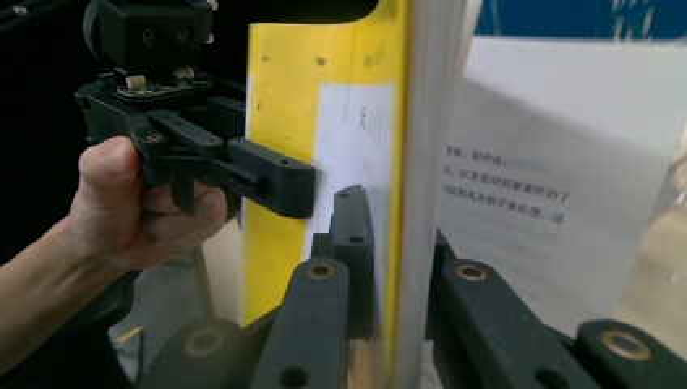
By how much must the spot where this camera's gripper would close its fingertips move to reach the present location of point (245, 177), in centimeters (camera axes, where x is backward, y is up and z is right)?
(-2.6, 1.3, -4.7)

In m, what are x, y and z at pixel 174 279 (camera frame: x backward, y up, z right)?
(-1.697, -0.414, -0.816)

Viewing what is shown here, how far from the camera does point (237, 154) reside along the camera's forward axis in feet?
0.466

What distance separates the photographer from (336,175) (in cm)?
13.3

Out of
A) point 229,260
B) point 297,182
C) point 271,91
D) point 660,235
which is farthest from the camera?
point 229,260

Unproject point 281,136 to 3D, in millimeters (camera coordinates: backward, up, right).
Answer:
(-159, 26, -28)

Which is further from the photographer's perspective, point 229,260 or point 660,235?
point 229,260

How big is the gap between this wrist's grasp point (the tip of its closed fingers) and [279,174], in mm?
40

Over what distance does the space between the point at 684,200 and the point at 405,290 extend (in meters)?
0.342

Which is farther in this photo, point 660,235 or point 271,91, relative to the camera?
point 660,235

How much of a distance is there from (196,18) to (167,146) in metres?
0.093

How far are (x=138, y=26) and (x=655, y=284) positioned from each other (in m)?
0.359

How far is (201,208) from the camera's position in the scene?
208 mm

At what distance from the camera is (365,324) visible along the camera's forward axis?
7.8cm

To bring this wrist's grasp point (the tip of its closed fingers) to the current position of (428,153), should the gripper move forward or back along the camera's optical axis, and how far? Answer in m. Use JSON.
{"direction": "back", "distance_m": 0.047}

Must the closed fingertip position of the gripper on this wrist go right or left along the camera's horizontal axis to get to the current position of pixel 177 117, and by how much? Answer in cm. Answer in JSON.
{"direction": "left", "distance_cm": 8.7}

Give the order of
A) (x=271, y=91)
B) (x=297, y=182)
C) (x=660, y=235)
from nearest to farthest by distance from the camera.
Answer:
(x=297, y=182), (x=271, y=91), (x=660, y=235)

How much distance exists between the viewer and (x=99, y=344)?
0.401 meters

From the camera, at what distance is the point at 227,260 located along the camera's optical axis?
460 millimetres

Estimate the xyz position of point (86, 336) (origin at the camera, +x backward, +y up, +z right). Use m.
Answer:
(-0.369, -0.150, -0.271)

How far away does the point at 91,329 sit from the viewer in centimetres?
36.8

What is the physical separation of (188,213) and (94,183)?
0.043 meters

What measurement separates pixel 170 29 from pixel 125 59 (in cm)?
2.9

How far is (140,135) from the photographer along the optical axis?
0.146 meters

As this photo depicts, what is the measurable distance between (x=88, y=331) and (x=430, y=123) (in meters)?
0.442

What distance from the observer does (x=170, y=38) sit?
0.620 feet

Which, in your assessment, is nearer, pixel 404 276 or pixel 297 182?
pixel 404 276
